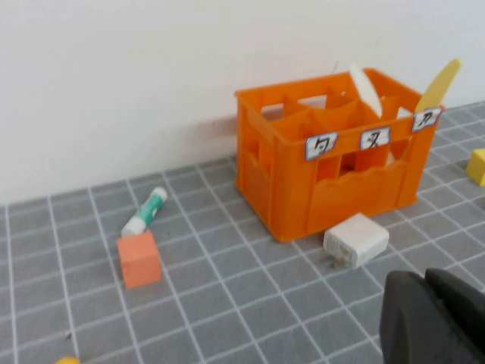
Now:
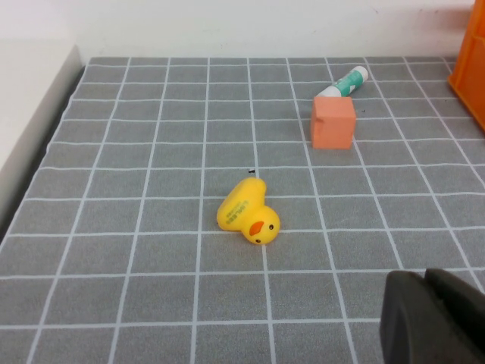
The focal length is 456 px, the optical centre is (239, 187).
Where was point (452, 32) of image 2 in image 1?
[229, 135]
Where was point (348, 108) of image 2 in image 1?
[150, 246]
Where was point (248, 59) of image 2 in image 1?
[50, 197]
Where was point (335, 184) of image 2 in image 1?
[152, 325]
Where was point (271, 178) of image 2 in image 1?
[89, 338]
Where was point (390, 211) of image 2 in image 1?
[204, 340]
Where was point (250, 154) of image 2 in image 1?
[64, 315]
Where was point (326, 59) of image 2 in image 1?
[129, 182]
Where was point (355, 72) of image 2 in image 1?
[154, 195]
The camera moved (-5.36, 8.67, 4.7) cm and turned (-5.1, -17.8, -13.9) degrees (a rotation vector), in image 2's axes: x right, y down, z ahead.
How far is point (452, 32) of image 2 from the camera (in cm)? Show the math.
Match in image 1: (229, 135)
Lens distortion: small
Without the rotation = (229, 135) rotated by (5.1, 17.8, 13.9) degrees = (393, 107)
Parallax in y = 107 − 32 = 75 px
Pixels from centre = 107 − 187 = -80 px
Depth = (focal length × move down − pixels from centre × move ahead) / parallax = (456 × 8.67 − (-80) × 4.7) / 75 = (3953.52 − (-376)) / 75 = 4329.52 / 75 = 57.7 cm
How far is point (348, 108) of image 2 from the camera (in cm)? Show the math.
Match in image 1: (150, 246)
Lens distortion: small
Without the rotation = (150, 246) rotated by (5.1, 17.8, 13.9) degrees = (285, 199)
Parallax in y = 199 − 108 = 91 px
Pixels from centre = 199 − 187 = 12 px
Depth = (focal length × move down − pixels from centre × move ahead) / parallax = (456 × 8.67 − 12 × 4.7) / 91 = (3953.52 − 56.4) / 91 = 3897.12 / 91 = 42.8 cm
